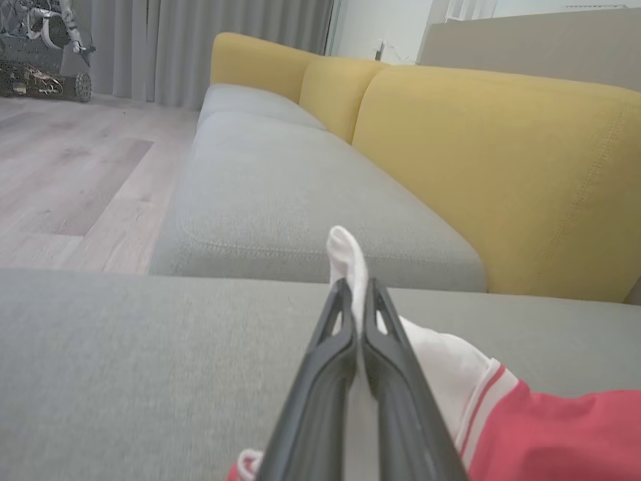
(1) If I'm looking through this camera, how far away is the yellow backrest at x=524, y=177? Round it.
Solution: 0.63 m.
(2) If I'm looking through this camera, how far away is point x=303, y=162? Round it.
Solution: 0.86 m.
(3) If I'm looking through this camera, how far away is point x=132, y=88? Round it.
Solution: 3.21 m.
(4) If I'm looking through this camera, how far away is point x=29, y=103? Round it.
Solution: 2.36 m.
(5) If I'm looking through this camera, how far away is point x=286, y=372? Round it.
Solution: 0.24 m.
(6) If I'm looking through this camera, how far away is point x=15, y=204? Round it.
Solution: 1.17 m.
